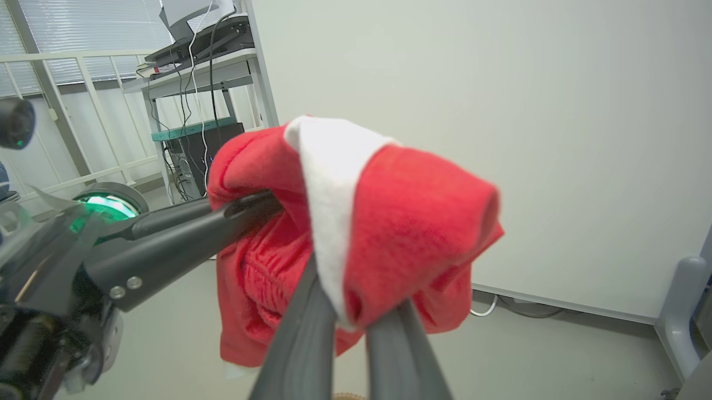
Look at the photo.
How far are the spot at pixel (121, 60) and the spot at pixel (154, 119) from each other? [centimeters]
100.6 cm
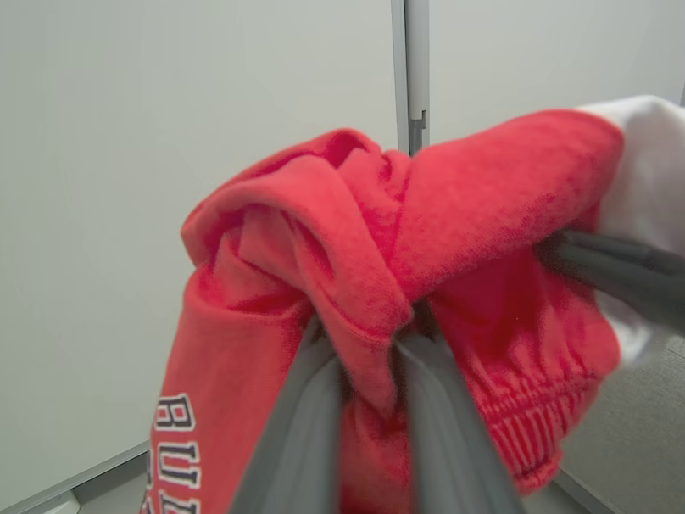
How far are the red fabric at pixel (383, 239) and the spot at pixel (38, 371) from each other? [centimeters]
68.9 cm
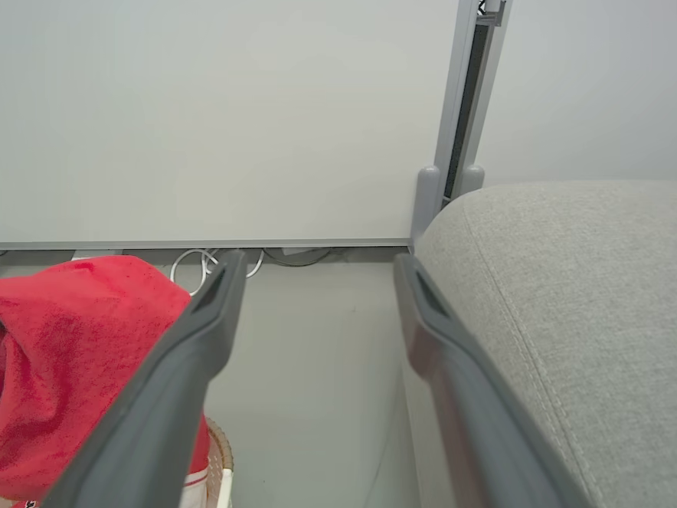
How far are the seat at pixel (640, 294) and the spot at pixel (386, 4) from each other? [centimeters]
50.4 cm
